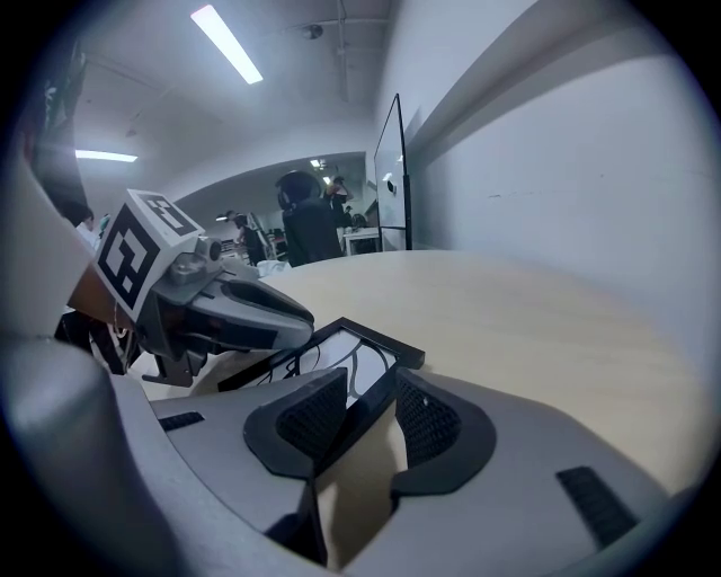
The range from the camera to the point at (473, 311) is 8.7 inches.
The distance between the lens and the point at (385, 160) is 48.7 inches.
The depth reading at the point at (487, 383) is 4.5 inches.
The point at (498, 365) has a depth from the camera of 5.0 inches.
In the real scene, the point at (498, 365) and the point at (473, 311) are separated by 4.2 inches, point to point.
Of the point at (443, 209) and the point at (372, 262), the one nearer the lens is the point at (372, 262).
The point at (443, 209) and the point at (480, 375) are 46.2 inches apart.
